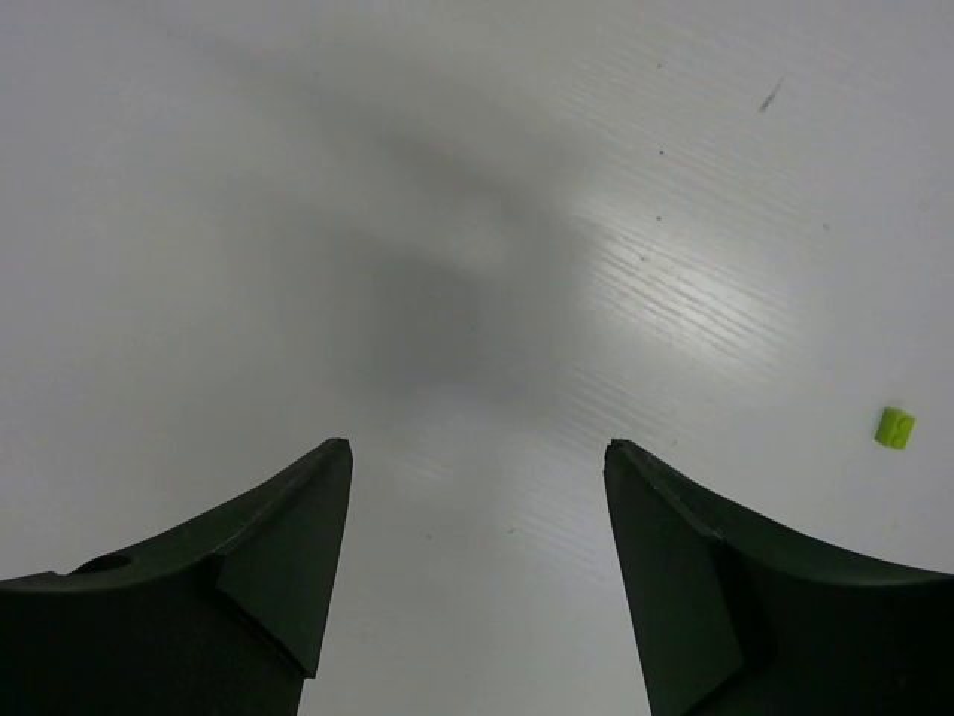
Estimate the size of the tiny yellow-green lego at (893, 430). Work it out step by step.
Real size ≈ 1.8 cm
Edges: (887, 447), (902, 410)
Apparent size = √((902 − 887)² + (447 − 410)²) = 40 px
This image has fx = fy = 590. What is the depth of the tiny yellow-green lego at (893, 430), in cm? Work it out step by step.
Depth = focal length × real size ÷ apparent size = 590 × 1.8 ÷ 40 = 26.6 cm
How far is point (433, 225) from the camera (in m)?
0.26
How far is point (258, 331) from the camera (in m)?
0.27
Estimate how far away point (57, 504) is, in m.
0.30
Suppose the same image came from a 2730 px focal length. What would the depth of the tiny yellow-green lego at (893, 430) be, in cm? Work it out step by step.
Depth = focal length × real size ÷ apparent size = 2730 × 1.8 ÷ 40 = 122.8 cm
